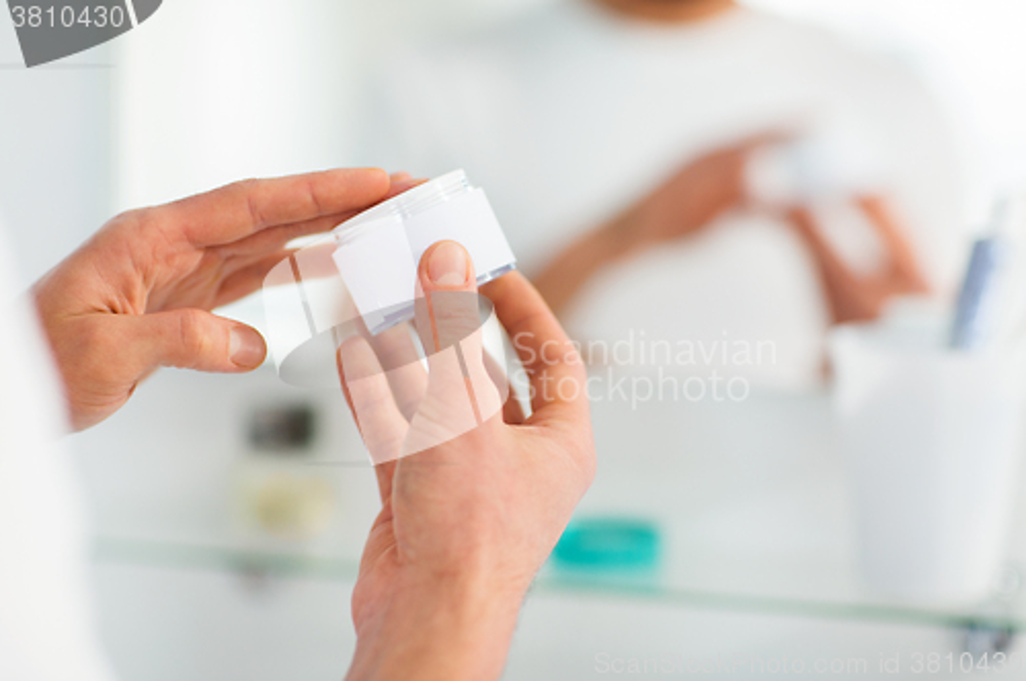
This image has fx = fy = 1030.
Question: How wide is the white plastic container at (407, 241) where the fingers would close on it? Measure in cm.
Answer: Something like 5.6 centimetres.

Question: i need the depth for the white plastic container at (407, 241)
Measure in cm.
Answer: It's 35.1 centimetres away.

